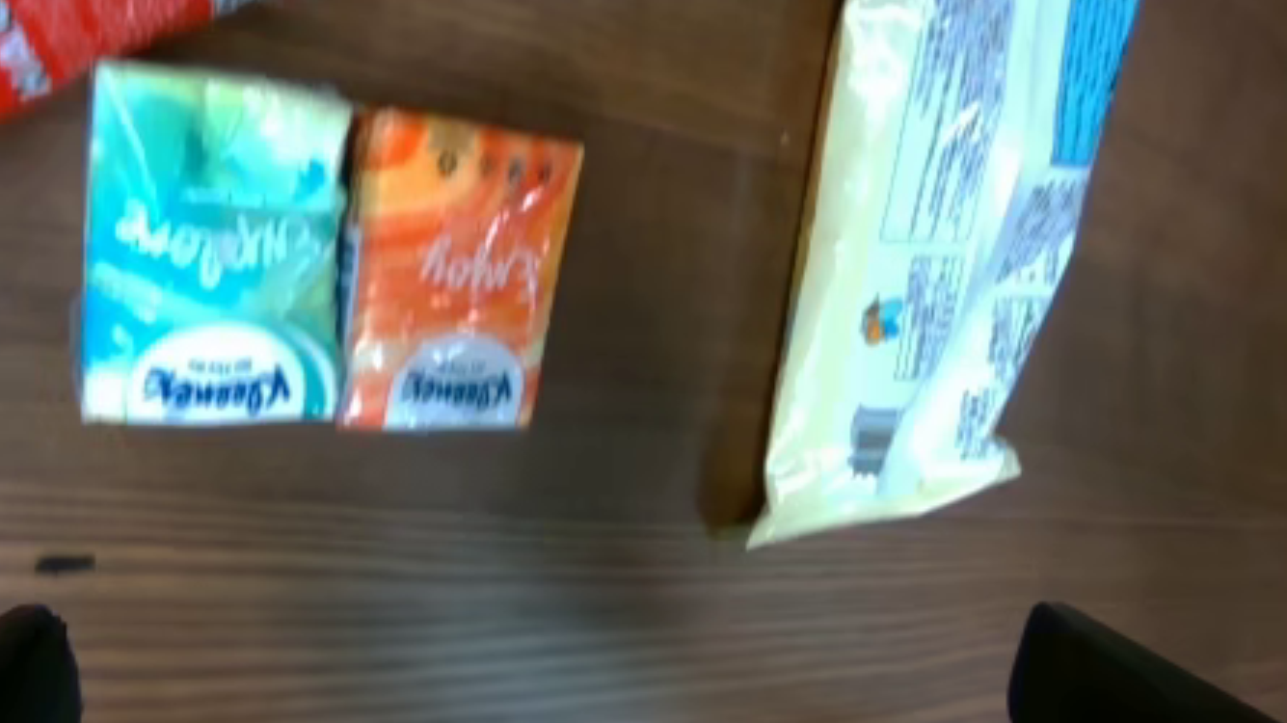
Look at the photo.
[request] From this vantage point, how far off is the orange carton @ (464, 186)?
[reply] About 214 millimeters
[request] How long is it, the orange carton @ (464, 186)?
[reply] About 74 millimeters
